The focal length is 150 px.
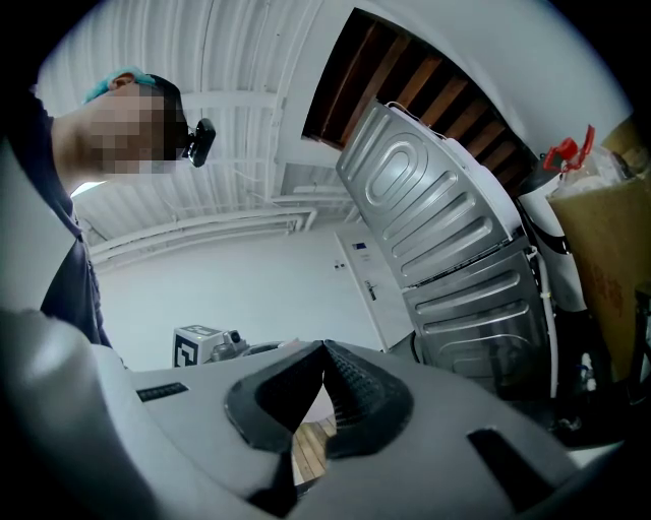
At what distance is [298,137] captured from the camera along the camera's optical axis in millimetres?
1178

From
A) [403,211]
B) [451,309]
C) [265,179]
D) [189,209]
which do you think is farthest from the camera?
[189,209]

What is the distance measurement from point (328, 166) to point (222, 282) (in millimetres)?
1894

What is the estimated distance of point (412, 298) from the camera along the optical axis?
1.998 feet

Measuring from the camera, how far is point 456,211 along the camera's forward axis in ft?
1.306

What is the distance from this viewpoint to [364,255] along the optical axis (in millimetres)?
2650

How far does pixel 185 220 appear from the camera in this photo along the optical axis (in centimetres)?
137.4

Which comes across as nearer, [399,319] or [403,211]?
[403,211]

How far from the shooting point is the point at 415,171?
483mm

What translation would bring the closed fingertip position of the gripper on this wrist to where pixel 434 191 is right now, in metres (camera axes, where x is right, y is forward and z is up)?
(0.391, 0.337, 0.301)

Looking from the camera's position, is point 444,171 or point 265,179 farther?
point 265,179

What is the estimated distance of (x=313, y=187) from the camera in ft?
5.881

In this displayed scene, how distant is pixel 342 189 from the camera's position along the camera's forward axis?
1.990m

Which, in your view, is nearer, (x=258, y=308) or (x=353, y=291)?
(x=258, y=308)

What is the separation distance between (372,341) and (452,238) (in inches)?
80.66

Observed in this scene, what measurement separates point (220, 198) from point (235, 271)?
3.152 feet

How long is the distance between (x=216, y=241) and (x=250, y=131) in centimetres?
144.6

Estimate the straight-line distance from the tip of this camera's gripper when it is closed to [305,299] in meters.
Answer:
1.935

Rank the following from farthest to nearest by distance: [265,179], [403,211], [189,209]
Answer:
[189,209]
[265,179]
[403,211]

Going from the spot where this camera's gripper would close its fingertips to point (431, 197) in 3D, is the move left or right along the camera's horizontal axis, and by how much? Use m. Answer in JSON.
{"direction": "right", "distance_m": 0.387}

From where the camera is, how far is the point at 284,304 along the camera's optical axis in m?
1.851

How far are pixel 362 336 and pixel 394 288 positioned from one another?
1046 millimetres

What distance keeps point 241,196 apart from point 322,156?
45.18 inches

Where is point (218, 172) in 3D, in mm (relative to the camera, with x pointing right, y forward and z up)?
(-1173, 1340, 987)

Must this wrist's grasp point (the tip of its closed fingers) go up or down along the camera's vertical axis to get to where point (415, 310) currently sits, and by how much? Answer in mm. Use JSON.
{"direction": "down", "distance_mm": 159}

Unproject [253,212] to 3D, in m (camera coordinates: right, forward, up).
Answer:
(-0.879, 1.743, 0.608)

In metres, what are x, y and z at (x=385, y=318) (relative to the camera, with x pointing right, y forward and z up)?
(0.942, 2.256, -0.892)
